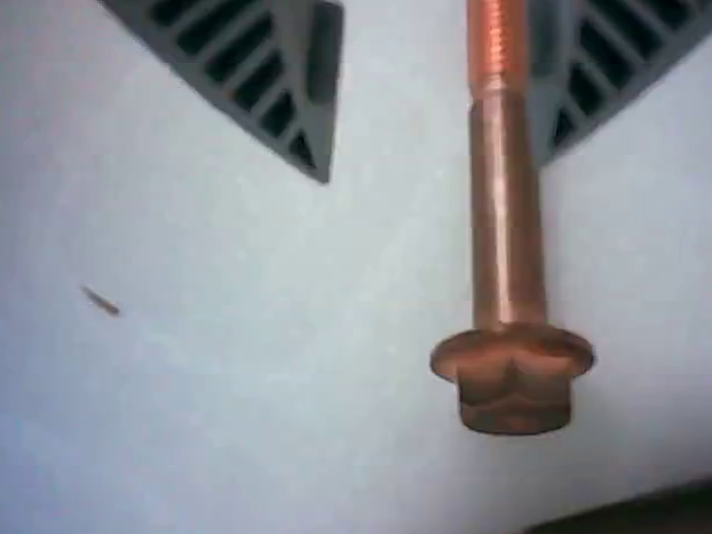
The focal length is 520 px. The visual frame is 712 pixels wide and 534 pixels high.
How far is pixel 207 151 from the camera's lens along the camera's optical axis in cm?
15.0

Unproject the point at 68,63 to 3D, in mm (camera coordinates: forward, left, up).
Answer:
(139, 78, 56)

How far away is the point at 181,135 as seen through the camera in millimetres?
148

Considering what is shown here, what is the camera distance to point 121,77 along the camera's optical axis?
0.468ft

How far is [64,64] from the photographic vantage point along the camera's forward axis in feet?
0.46

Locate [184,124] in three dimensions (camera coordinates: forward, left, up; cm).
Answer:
(14.8, 4.9, 4.1)

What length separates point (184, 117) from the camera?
0.15m

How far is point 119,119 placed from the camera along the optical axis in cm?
14.6

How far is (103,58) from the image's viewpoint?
0.14 m

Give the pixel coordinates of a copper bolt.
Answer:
(507, 277)

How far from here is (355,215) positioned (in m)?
0.16
